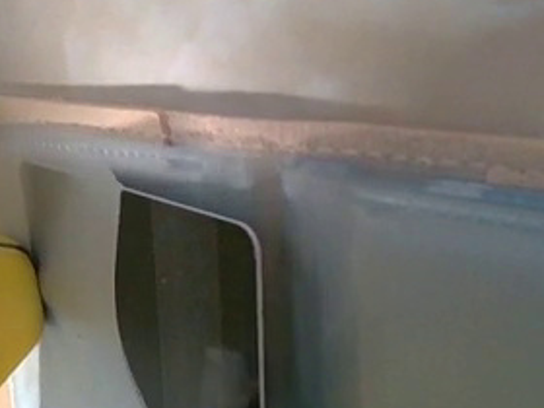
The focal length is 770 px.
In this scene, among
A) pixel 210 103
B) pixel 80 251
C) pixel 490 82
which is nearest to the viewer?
pixel 490 82

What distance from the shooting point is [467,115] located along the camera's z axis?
75 mm

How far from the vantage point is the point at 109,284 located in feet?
0.382

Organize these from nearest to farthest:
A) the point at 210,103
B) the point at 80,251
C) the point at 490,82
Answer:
the point at 490,82, the point at 210,103, the point at 80,251

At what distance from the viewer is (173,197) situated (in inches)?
3.98

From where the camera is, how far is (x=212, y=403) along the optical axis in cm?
10.7

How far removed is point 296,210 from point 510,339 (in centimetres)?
2.8

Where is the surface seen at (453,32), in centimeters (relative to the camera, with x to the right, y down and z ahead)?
(1.7, -1.7, 7.3)

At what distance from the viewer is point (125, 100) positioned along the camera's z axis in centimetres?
10.4

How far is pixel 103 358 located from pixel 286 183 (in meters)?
0.051

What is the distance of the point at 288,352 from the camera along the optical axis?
0.322 feet

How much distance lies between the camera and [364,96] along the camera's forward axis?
0.082 metres

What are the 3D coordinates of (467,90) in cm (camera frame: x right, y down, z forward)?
(1.9, -1.1, 7.5)

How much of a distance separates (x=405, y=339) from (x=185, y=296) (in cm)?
3.2

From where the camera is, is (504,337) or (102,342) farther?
(102,342)

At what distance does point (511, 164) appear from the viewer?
74 mm

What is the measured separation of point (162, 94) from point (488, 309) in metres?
0.049

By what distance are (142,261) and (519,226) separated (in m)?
0.055

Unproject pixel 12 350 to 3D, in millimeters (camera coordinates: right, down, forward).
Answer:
(-41, 23, 120)

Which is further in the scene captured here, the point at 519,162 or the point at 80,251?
the point at 80,251

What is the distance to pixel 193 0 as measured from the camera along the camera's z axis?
0.091 m

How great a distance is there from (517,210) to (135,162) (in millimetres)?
52

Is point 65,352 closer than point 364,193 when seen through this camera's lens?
No
